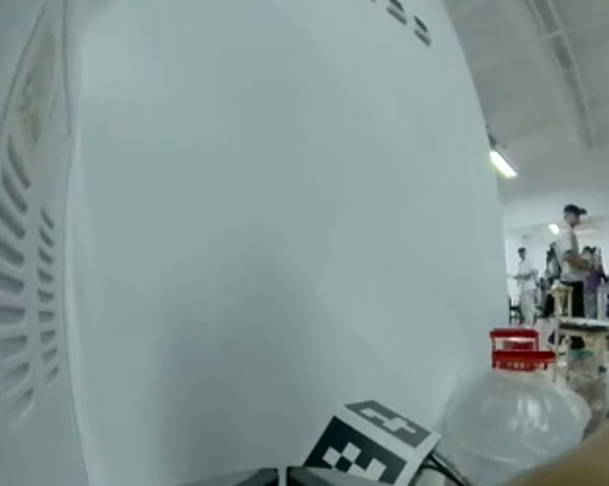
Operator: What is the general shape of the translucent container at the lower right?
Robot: Rounded and bulbous.
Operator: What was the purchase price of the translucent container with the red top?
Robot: The photo cannot show its price.
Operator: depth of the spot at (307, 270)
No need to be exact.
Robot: In camera coordinates, the spot at (307, 270) has a depth of 38 centimeters.
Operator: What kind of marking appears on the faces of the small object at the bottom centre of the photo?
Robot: Its faces bear black-and-white, blocky square patterns resembling fiducial markers.
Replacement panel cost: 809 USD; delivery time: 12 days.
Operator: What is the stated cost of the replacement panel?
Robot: The stated cost of the replacement panel is 809 USD.
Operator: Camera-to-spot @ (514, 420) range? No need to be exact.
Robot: The spot @ (514, 420) appears at a camera distance of 36 centimeters.
